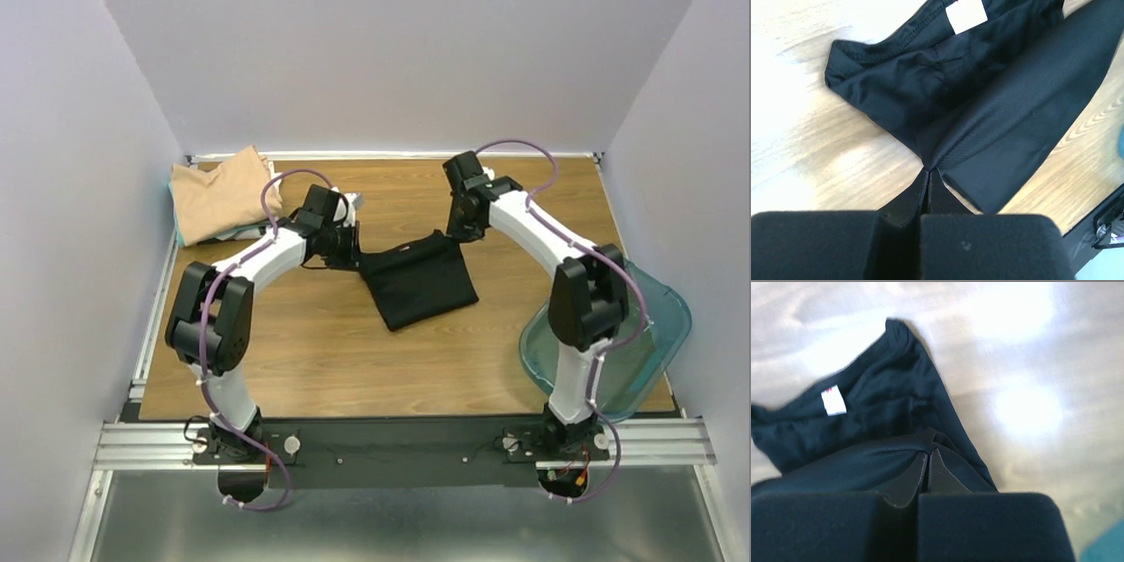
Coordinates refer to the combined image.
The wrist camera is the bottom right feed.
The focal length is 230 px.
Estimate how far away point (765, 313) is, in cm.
22.2
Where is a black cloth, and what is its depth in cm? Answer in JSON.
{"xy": [868, 463], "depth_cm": 18.8}
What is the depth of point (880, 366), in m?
0.227
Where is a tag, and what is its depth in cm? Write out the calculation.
Location: (833, 402)
Edges: (829, 388), (837, 414)
Apparent size = √((837 − 829)² + (414 − 388)²) = 27 px
Physical size ≈ 2.9 cm
Depth = focal length × physical size ÷ apparent size = 230 × 2.9 ÷ 27 = 24.7 cm
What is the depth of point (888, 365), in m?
0.227
